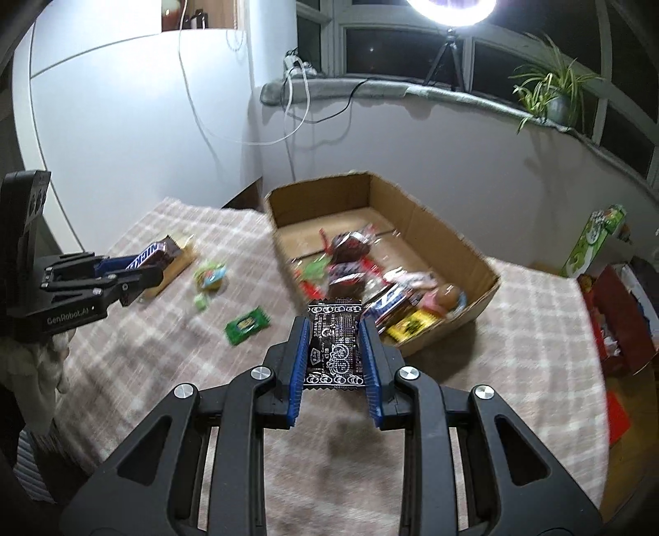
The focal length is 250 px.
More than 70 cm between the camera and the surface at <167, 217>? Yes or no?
no
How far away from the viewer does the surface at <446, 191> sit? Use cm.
64 cm
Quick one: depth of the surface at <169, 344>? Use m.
0.22 m
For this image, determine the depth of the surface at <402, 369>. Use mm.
77 mm
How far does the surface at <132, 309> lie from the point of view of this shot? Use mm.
249 mm
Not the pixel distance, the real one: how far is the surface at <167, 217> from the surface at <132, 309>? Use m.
0.22 m
